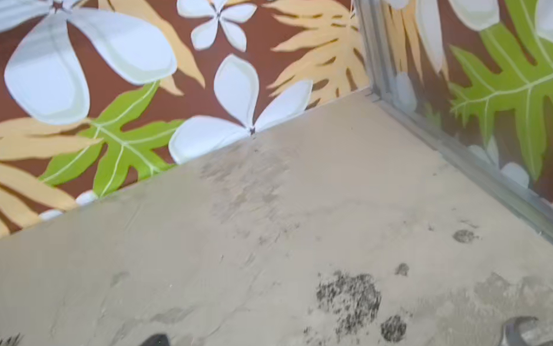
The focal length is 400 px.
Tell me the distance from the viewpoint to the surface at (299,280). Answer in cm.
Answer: 34.6 centimetres
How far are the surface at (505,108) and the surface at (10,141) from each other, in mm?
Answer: 596 millimetres
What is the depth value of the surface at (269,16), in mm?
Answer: 573 millimetres
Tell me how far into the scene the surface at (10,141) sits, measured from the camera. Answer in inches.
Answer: 22.9 inches
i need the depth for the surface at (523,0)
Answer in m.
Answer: 0.287 metres
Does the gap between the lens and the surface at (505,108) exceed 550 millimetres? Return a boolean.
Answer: false
